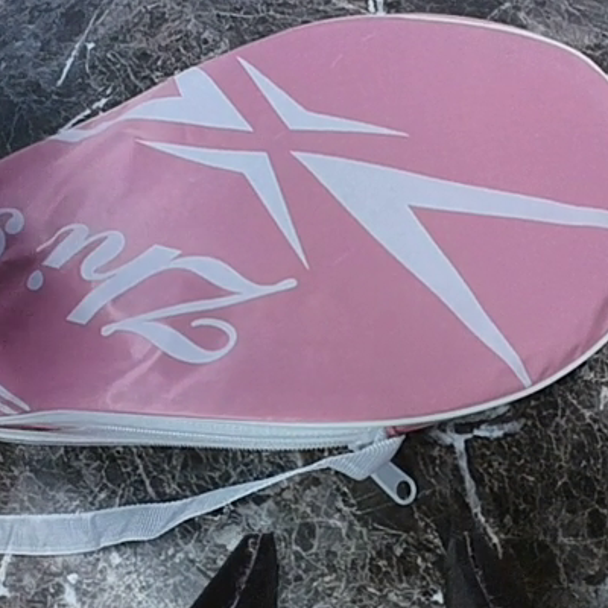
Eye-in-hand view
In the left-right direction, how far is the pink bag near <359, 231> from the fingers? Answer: 1 mm left
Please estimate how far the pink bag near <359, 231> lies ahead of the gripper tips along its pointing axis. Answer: 132 mm
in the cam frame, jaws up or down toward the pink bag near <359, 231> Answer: Up
